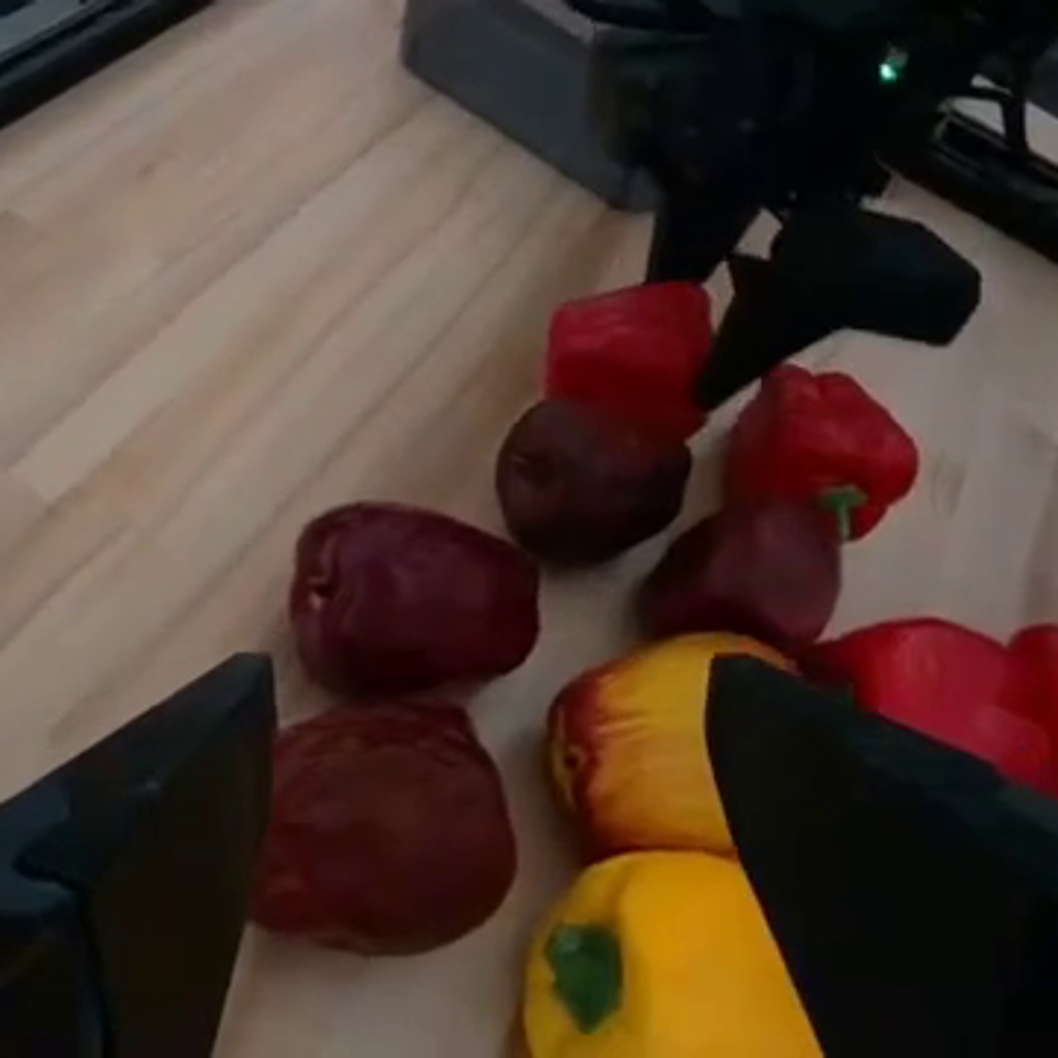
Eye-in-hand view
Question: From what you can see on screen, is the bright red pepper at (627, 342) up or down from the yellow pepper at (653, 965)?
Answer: up

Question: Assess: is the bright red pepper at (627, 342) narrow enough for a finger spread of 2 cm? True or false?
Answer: False

